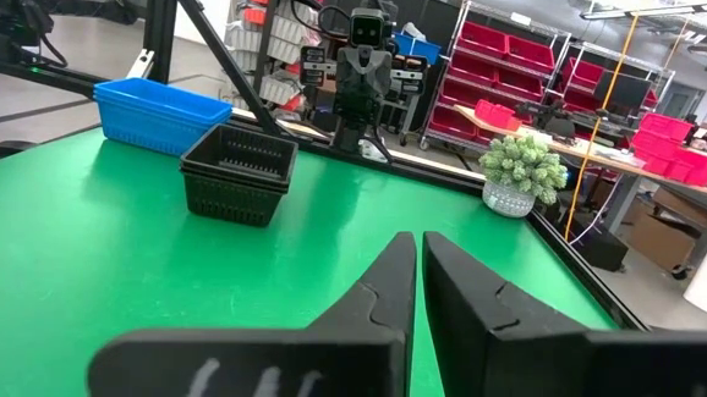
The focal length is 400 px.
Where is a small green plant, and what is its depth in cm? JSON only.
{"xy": [519, 164], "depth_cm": 65.4}
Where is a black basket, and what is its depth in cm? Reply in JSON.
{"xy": [236, 188], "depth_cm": 40.5}
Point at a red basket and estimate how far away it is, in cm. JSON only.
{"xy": [483, 40], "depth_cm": 383.6}
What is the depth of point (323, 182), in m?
0.610
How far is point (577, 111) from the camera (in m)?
3.674
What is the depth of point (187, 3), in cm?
64.0
